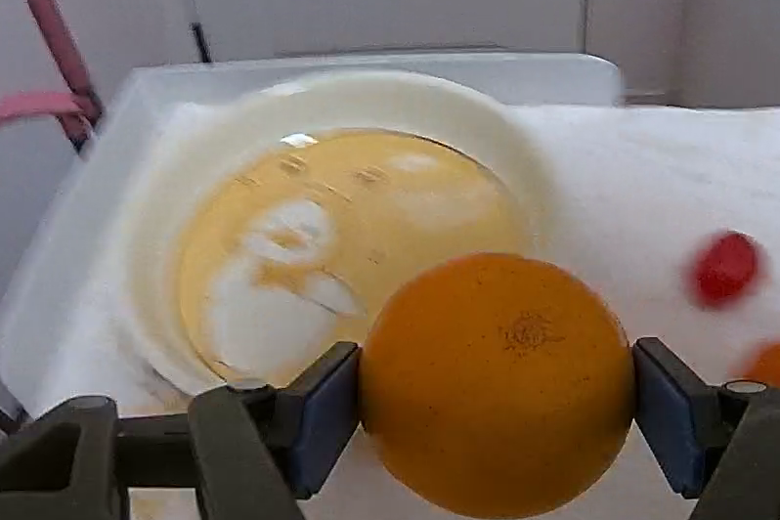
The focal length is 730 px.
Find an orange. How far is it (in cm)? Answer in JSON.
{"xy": [497, 385], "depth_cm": 12.4}
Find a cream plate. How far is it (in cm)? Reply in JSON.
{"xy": [509, 141], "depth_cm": 34.7}
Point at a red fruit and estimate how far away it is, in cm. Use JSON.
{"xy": [726, 265], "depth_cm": 29.5}
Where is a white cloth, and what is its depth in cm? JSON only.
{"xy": [656, 180], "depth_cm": 36.2}
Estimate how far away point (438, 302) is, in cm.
13.6
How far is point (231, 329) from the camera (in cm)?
29.2
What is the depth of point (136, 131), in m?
0.363
